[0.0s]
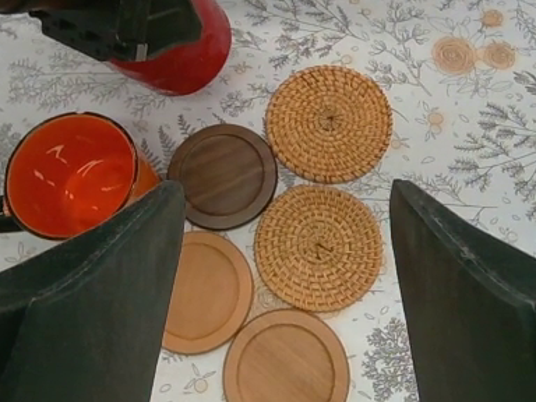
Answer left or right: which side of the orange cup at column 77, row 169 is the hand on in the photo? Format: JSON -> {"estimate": "right"}
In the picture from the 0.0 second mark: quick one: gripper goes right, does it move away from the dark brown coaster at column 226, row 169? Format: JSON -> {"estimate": true}
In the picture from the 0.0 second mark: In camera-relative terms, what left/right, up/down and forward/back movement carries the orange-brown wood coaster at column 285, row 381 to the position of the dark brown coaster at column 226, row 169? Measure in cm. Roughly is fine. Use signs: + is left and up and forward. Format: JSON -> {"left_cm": 5, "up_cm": 15, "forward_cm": 6}
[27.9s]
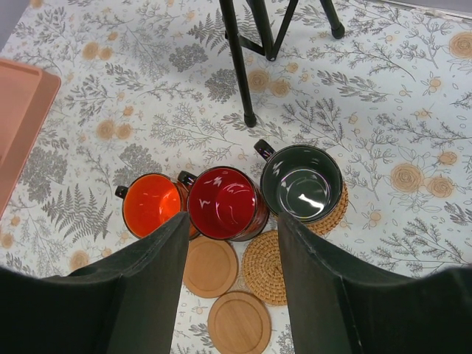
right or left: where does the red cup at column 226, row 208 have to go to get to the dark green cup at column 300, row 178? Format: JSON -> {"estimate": "right"}
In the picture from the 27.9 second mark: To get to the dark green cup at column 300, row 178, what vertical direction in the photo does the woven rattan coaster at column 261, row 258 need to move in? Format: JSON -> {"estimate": "up"}
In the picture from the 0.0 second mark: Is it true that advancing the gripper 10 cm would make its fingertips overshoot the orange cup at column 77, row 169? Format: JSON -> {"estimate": false}
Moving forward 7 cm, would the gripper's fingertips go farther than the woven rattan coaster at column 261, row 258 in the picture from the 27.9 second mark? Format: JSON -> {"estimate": false}
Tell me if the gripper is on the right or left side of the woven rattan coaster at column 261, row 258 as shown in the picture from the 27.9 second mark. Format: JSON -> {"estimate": "left"}
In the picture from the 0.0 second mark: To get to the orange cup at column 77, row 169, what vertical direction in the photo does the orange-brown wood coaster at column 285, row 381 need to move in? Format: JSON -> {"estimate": "up"}
